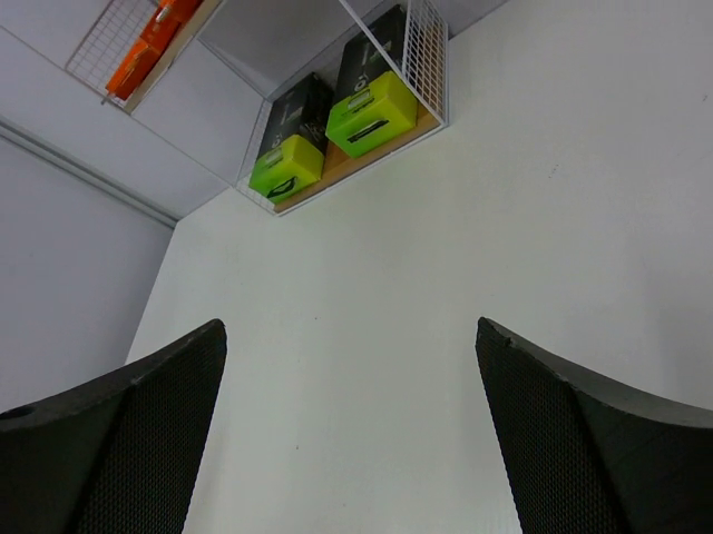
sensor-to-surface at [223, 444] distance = 50 cm
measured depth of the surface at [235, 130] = 78 cm
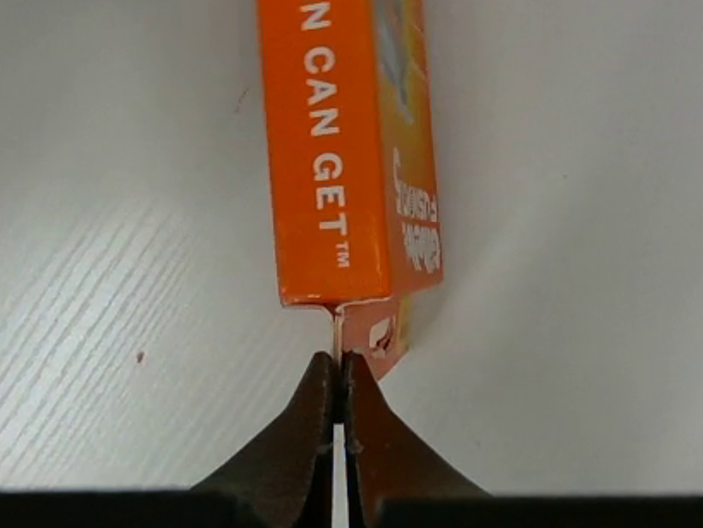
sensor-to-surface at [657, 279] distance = 24 cm
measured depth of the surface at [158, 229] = 23 cm
